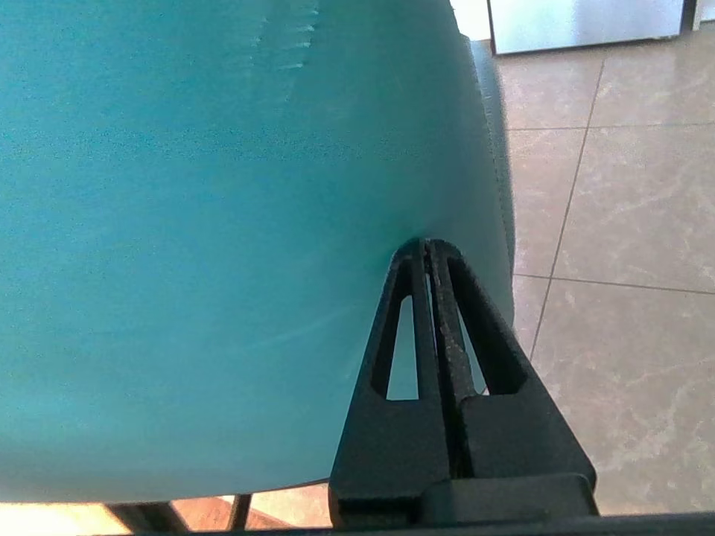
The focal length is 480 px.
What is the distance between the camera and pixel 599,425? Reply in plain English.
Roughly 725 mm.
What is the distance between the camera and pixel 681,326? Reply in plain English.
Roughly 798 mm.
What is the distance between the camera and pixel 540,164? Reply in plain English.
Roughly 1255 mm.
